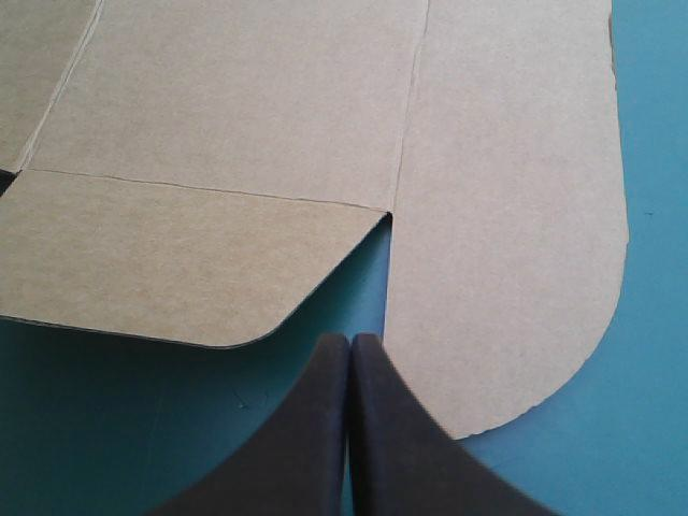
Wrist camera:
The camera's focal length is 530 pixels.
Tell me how far into the scene the spot at pixel <311, 329> sits, measured from the camera. In mm, please. No need to be exact. 216
how far between the spot at pixel <610, 274> and the spot at pixel <385, 75>
In mm, please. No need to be exact. 135
Check whether the distance from the camera to the spot at pixel <313, 309> is below 100 mm. True or false? false
what depth is the spot at pixel <385, 75> at
In mm, please. No need to be exact. 260
If I'm looking through this camera, how far away is the spot at pixel <220, 116>, in mm? No need to be exact. 258
nearer the camera? the spot at pixel <559, 340> or the spot at pixel <244, 73> spot at pixel <559, 340>
Report the depth value at the spot at pixel <610, 274>. In mm, please. No need to be exact. 218
Based on this photo, what's the distance between the spot at pixel <559, 340> and the spot at pixel <220, 116>, in mm? No need to be exact. 181
